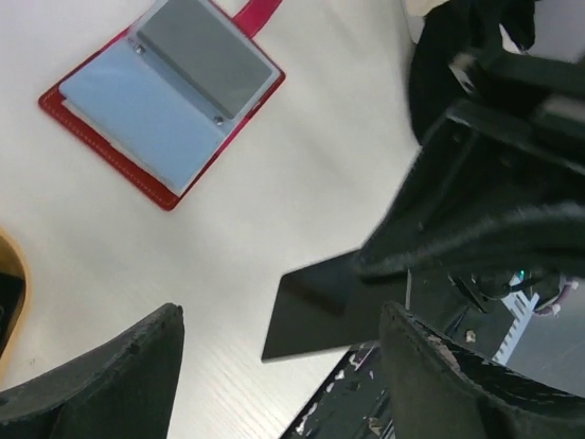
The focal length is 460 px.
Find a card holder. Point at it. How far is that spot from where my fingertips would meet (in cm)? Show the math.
Where the fingertips would meet: at (279, 313), depth ~ 14.9 cm
Card holder: at (158, 101), depth ~ 30.8 cm
Ahead = object depth - fingertip depth = 30.8 - 14.9 = 15.9 cm
Right of the fingertips ~ -8.4 cm
Down from the fingertips ~ -12.3 cm
Distance = sqrt(ahead**2 + right**2 + down**2) = sqrt(15.9**2 + (-8.4)**2 + (-12.3)**2) = 21.8 cm
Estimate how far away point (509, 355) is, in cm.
42.5
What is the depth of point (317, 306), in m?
0.224
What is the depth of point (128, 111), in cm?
29.7
